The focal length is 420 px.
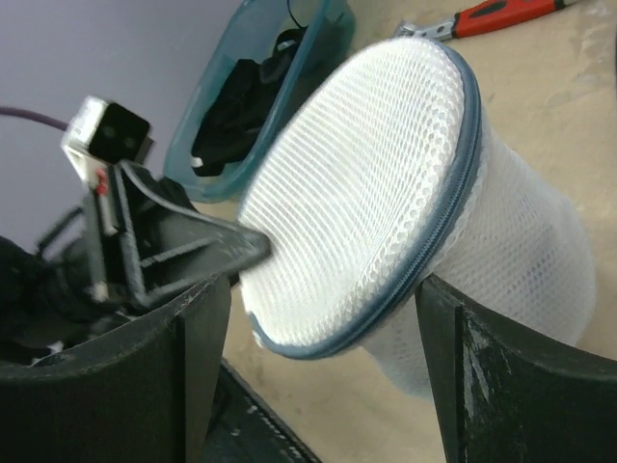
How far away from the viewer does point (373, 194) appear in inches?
7.15

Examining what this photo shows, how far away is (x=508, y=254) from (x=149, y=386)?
0.141 metres

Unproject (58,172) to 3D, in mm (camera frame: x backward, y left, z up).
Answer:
(-650, 379, 90)

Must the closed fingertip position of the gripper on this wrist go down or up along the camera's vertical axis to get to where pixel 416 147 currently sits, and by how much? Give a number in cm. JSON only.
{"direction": "up", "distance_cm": 5.0}

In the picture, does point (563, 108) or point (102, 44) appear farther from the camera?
point (102, 44)

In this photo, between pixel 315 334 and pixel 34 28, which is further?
pixel 34 28

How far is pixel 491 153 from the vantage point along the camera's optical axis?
0.156 meters

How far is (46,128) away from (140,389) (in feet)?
2.217

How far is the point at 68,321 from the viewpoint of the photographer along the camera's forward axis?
0.293 m

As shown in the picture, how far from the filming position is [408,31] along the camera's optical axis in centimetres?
49.4

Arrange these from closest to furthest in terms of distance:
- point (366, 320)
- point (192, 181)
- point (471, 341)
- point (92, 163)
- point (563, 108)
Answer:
point (471, 341), point (366, 320), point (92, 163), point (563, 108), point (192, 181)

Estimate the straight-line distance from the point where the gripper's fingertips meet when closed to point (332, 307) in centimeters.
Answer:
2.6

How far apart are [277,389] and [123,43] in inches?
22.29

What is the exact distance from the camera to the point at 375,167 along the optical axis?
0.186 meters

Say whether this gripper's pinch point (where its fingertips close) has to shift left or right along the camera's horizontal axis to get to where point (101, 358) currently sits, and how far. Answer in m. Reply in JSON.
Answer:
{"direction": "left", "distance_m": 0.042}

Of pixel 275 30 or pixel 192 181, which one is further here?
pixel 275 30

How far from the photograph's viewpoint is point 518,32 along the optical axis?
1.301ft

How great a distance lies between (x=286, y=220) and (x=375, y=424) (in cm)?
21.0

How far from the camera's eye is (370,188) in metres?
0.186

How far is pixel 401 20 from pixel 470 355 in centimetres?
53.0

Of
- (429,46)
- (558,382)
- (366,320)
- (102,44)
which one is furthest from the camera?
(102,44)

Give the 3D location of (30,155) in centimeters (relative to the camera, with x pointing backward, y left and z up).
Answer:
(-62.4, 40.4, 11.0)

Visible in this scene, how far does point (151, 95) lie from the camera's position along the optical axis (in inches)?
27.63

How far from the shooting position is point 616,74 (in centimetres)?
30.1

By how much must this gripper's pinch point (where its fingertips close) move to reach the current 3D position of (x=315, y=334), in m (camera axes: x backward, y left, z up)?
(-0.023, 0.002, -0.025)

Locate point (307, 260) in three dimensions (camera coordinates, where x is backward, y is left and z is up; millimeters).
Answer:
(-212, 0, -15)

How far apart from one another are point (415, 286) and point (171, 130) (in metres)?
0.676
